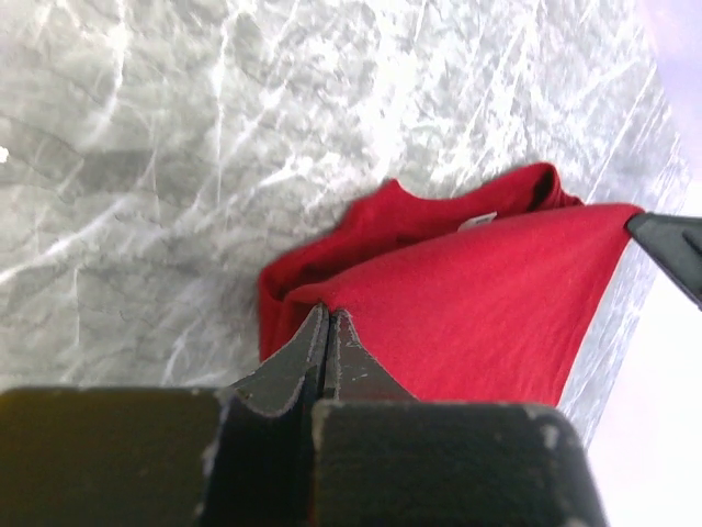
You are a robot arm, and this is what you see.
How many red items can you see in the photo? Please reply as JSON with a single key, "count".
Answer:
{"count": 1}
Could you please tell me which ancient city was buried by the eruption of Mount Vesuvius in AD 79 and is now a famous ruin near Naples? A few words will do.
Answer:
Pompeii
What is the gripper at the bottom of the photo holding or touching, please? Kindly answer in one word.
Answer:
Cloth
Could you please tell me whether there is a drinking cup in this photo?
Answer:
No, there isn't.
the depth at the cloth near [483, 296]?
Answer:
249 mm
